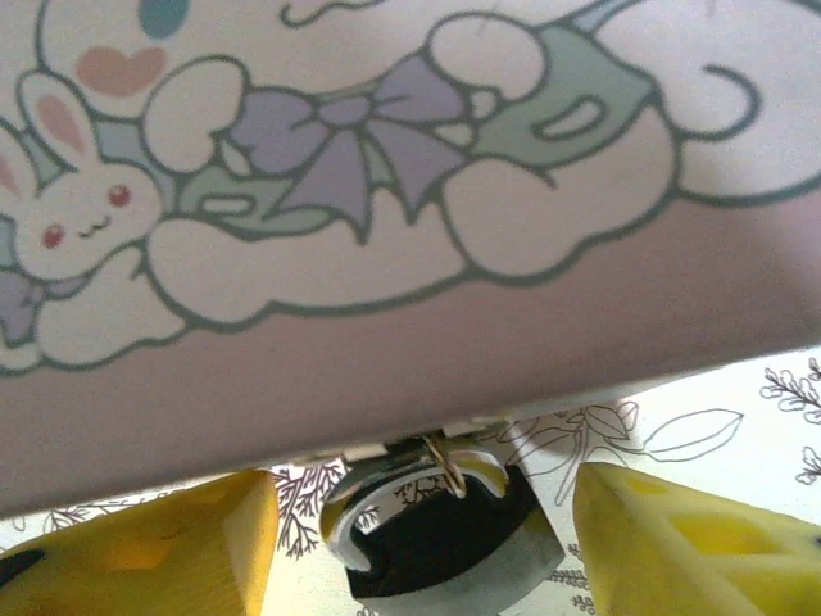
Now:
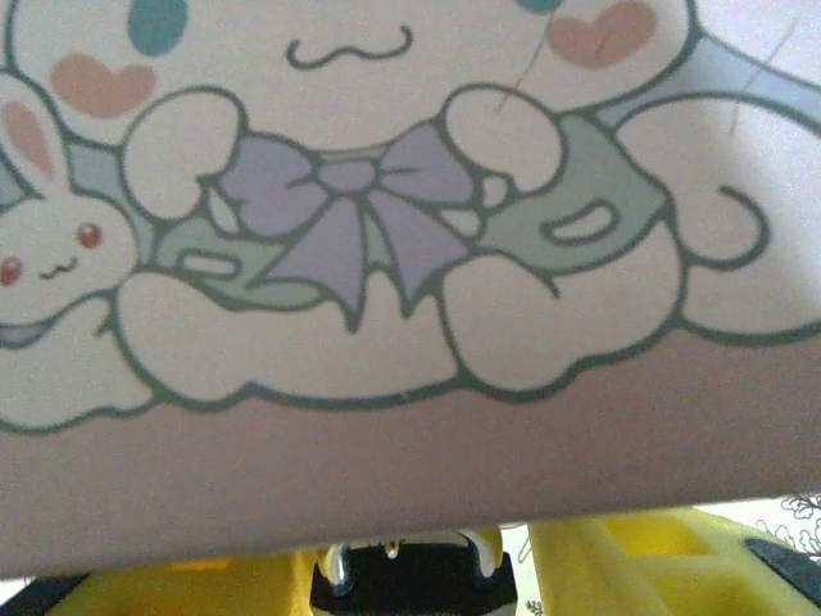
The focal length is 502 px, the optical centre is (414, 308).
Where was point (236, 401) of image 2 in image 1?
[256, 314]
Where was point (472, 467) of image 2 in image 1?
[481, 352]
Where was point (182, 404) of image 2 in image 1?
[208, 323]
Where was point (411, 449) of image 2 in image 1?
[421, 341]
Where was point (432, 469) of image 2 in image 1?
[443, 357]
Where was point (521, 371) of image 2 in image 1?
[521, 258]
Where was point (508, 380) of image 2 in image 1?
[509, 268]
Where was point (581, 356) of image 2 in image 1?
[583, 237]
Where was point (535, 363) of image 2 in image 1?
[534, 250]
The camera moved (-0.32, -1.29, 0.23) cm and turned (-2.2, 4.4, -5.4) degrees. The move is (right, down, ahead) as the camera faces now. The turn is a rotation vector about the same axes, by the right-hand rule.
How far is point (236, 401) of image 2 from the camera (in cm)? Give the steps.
Match in image 1: (256, 314)
Lens distortion: small
Without the rotation = (256, 314) rotated by (2.2, -4.4, 5.4) degrees = (213, 277)
Shift in y = 277 - 401 = -124 px
Pixels from centre = 277 - 308 = -31 px
Depth = (focal length · move down - pixels from centre · move ahead) / shift = (502 · (-1.29) - (-31) · 0.23) / (-124) = (-647.58 - (-7.13)) / (-124) = -640.45 / (-124) = 5.2 cm
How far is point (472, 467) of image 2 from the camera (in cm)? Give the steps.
Match in image 1: (481, 352)
Lens distortion: small
Without the rotation = (481, 352) rotated by (2.2, -4.4, 5.4) degrees = (439, 337)
Shift in y = 337 - 467 = -130 px
Pixels from centre = 337 - 308 = 29 px
Depth = (focal length · move down - pixels from centre · move ahead) / shift = (502 · (-1.29) - 29 · 0.23) / (-130) = (-647.58 - 6.67) / (-130) = -654.25 / (-130) = 5.0 cm
